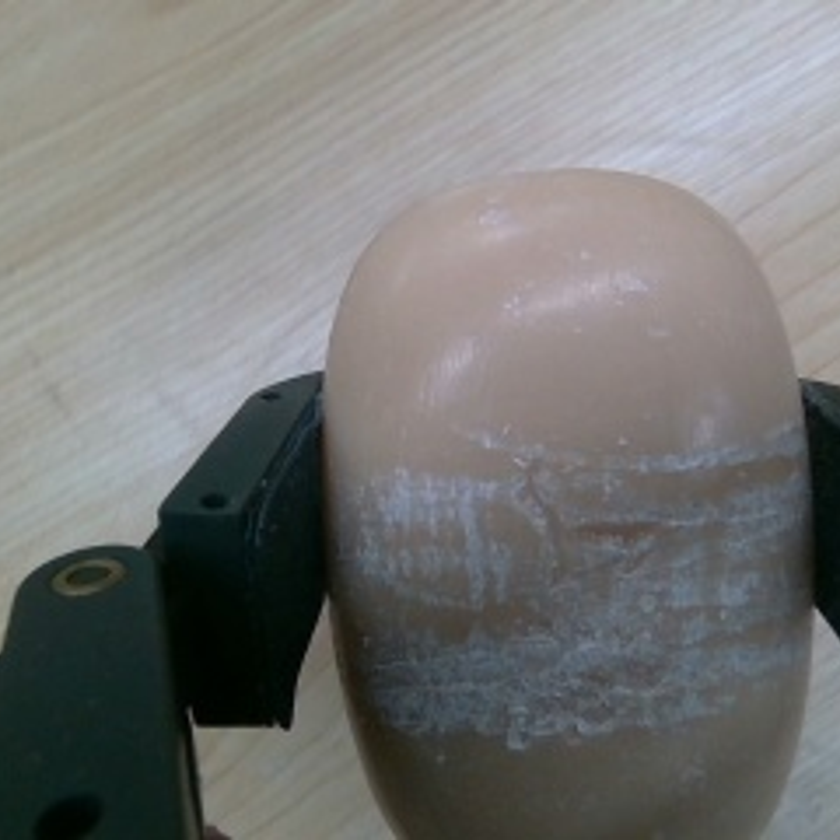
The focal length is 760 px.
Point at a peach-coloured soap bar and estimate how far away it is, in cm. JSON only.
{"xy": [568, 446], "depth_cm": 6.8}
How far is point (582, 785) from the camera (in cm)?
7.3
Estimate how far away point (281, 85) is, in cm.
14.5
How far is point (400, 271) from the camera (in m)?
0.075
